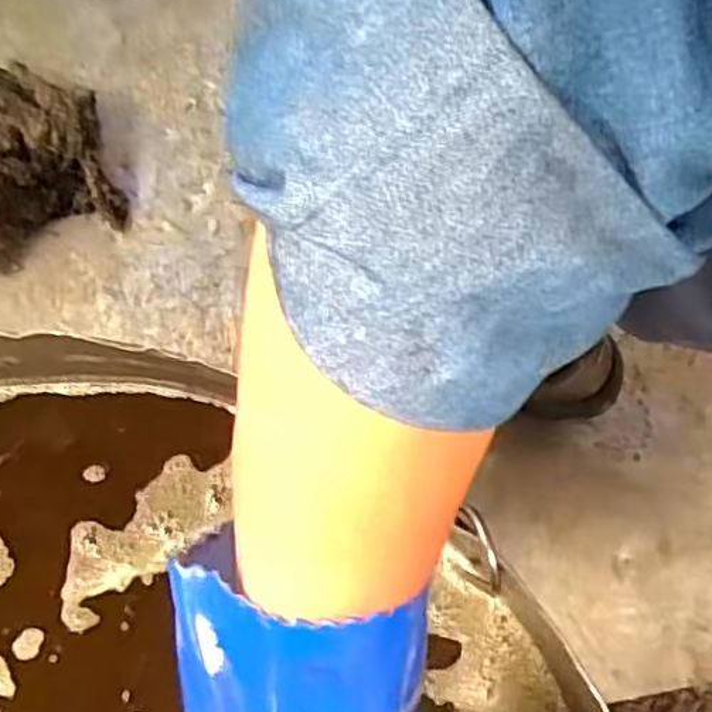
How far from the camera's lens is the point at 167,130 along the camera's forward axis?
2.764 ft

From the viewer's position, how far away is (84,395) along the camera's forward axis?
0.479 m

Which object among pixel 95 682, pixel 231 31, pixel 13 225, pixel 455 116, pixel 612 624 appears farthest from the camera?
pixel 231 31

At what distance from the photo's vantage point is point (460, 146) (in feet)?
0.482

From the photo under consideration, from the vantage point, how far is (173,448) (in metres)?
0.471

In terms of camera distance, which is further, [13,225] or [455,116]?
[13,225]

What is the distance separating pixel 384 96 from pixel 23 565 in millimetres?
380

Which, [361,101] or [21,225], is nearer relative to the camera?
[361,101]

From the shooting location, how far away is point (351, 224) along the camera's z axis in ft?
0.516

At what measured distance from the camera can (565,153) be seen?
0.149 meters

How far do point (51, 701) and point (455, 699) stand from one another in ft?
0.651

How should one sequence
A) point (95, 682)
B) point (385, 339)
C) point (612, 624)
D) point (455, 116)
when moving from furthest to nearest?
point (612, 624)
point (95, 682)
point (385, 339)
point (455, 116)

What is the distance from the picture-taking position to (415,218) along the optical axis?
15.4 centimetres

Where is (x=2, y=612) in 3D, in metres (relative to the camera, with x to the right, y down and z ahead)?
(-0.177, 0.128, 0.441)

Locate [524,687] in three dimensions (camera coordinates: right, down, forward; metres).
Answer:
(0.083, 0.163, 0.424)

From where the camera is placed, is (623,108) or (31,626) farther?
(31,626)

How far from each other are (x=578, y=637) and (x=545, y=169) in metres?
0.604

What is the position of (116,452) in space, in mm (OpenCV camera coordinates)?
(-129, 52, 469)

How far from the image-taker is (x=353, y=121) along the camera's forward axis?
153 mm

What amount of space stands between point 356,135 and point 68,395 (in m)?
0.367

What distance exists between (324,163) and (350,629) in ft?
0.469

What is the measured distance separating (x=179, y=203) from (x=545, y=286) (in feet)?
2.290

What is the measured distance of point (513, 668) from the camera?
16.85 inches
